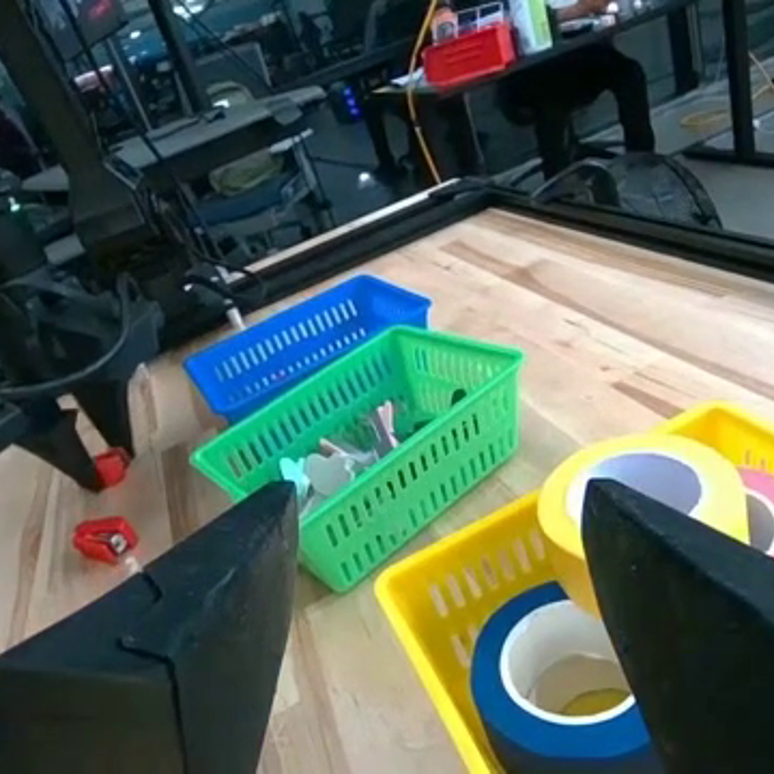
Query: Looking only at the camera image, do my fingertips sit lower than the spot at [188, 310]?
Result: Yes.
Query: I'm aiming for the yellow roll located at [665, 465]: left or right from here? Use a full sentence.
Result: Relative to the gripper, the yellow roll located at [665, 465] is on the right.
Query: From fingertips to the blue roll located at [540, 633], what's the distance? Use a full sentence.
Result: Distance from the claw tips to the blue roll located at [540, 633] is estimated at 12.6 cm.
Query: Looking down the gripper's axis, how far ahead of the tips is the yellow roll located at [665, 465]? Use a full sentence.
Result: The along-axis distance from the fingertips to the yellow roll located at [665, 465] works out to 10.5 cm.
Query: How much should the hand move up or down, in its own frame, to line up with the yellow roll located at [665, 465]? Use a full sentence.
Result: The up/down offset of the yellow roll located at [665, 465] from the tool axis, in the end effector's frame, is 4.6 cm down.
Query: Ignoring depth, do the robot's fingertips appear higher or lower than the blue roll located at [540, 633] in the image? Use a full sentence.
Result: The robot's fingertips are higher in the image.
